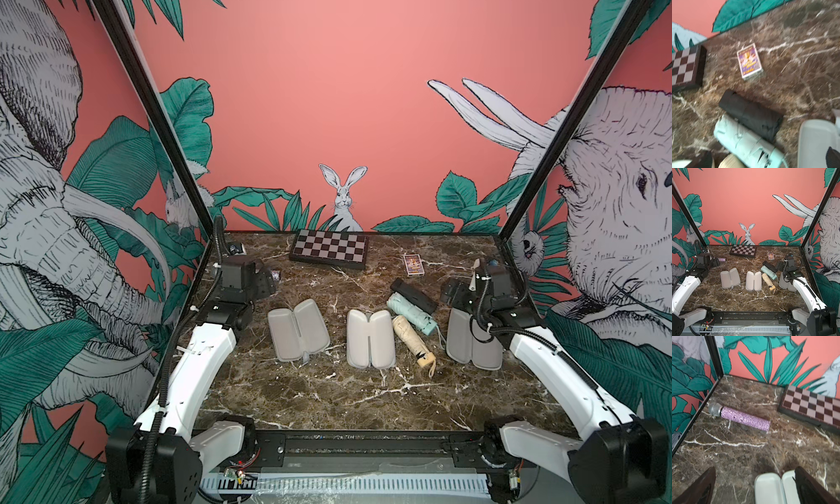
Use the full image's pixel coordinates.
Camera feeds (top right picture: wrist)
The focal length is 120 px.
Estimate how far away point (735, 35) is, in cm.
42.3
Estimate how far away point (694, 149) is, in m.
0.32
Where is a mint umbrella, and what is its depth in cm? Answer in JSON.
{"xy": [746, 144], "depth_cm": 24.5}
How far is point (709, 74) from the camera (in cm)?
39.3
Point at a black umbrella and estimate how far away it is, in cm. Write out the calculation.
Pixel: (751, 116)
Opposite edges: (745, 126), (756, 102)
Span in pixels = √((756 − 745)² + (126 − 102)²) = 26 px
Actual span ≈ 5.7 cm
Depth = focal length × actual span / span in pixels = 120 × 5.7 / 26 = 26.3 cm
